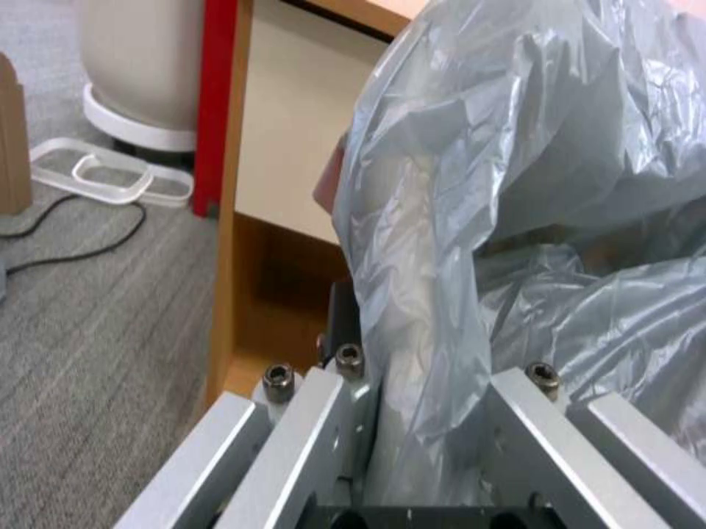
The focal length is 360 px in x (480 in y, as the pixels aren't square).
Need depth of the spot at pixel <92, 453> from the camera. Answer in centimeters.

approx. 43.1 centimeters

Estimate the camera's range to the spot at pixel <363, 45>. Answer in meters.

approx. 0.289 meters

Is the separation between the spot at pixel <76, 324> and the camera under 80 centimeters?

yes

